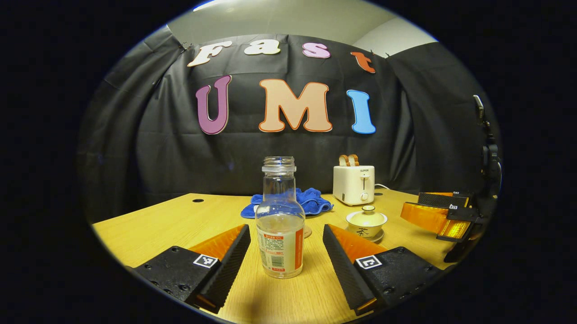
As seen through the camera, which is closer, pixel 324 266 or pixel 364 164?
pixel 324 266

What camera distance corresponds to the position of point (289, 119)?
2.045ft

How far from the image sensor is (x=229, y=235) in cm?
11.4

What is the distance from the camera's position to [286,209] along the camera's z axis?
14.5cm

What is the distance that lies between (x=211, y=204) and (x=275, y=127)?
461 mm

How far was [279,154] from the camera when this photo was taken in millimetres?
640

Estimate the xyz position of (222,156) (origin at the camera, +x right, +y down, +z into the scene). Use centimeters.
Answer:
(-30.9, -4.5, 61.8)

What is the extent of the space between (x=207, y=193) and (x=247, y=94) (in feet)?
1.938

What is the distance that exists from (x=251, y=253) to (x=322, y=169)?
527 millimetres

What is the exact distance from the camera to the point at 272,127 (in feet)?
2.032

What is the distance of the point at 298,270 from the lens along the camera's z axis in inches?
5.77

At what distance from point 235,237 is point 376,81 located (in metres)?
1.101

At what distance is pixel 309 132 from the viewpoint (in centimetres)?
64.4

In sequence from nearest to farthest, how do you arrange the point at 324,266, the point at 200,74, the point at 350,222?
the point at 324,266 < the point at 350,222 < the point at 200,74

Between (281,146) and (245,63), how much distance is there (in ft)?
1.990

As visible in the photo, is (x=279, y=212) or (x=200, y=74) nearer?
(x=279, y=212)

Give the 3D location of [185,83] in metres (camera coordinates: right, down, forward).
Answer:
(-0.629, -0.568, 0.560)

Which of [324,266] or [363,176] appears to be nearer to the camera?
[324,266]

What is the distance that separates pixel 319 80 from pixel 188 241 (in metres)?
0.905

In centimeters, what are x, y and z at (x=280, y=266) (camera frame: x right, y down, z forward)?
(-1.0, 14.2, 13.7)

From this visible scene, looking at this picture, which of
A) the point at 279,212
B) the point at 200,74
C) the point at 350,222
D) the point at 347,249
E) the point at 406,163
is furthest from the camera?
the point at 406,163

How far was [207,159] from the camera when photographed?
612mm

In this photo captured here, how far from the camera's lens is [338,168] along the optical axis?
1.895ft
